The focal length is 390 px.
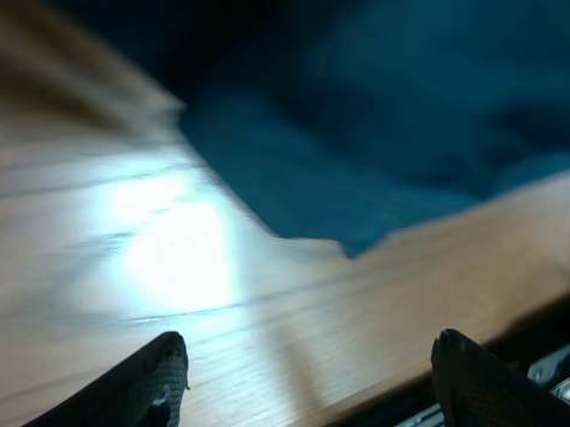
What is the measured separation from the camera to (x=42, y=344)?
6.33 inches

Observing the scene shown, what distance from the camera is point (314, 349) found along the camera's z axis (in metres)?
0.221

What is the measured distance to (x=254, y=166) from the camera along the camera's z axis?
15.5 centimetres

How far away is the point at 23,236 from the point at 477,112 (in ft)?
0.657

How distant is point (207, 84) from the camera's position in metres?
0.136

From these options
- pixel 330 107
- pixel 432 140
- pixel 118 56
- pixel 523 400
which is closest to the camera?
pixel 523 400

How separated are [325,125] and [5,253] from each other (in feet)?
0.413

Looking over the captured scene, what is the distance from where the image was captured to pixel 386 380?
10.34 inches

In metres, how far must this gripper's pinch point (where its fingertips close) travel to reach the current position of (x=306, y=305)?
0.109

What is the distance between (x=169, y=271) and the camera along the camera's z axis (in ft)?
0.542

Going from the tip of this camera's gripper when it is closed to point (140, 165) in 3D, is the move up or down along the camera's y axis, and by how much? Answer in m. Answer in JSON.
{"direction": "up", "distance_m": 0.051}

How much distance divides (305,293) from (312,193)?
0.189 feet

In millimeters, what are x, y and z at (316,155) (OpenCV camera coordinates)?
(14, -24, 162)

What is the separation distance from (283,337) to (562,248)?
21.8 cm

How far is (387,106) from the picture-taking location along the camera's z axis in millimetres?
164

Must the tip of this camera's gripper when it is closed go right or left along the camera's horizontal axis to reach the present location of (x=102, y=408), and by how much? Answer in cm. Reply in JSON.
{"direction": "left", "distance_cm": 3.5}

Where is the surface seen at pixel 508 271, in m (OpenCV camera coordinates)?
(0.156, 0.040, 0.257)

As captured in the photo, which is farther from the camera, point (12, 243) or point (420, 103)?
point (420, 103)

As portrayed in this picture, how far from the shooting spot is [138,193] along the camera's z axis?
146 millimetres

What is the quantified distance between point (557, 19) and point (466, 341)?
175mm

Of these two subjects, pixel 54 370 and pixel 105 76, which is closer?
pixel 105 76

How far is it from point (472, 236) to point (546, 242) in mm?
78

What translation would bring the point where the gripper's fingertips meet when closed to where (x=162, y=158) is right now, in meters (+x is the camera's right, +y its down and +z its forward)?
(-0.050, -0.054, 0.048)

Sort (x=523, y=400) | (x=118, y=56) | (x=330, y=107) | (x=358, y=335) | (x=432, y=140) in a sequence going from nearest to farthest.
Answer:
(x=523, y=400) < (x=118, y=56) < (x=330, y=107) < (x=432, y=140) < (x=358, y=335)

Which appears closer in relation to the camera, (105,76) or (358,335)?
(105,76)

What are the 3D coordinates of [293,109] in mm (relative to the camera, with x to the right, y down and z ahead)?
(4, -40, 150)

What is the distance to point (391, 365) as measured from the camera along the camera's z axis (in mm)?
257
